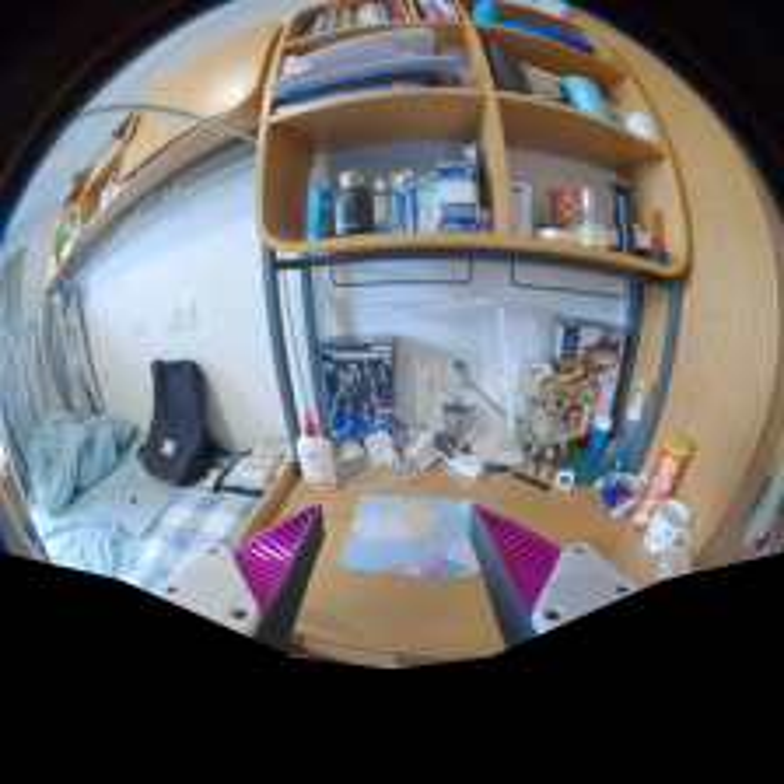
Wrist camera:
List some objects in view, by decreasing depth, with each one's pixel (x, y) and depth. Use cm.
- black backpack: [180, 449], 92.2 cm
- robot model kit box: [358, 372], 76.8 cm
- white power strip: [470, 467], 69.6 cm
- white plastic bottle: [313, 449], 64.8 cm
- blue spray bottle: [621, 453], 63.2 cm
- colorful mouse pad: [414, 537], 56.0 cm
- black bottle: [355, 197], 45.3 cm
- blue white box: [456, 180], 40.5 cm

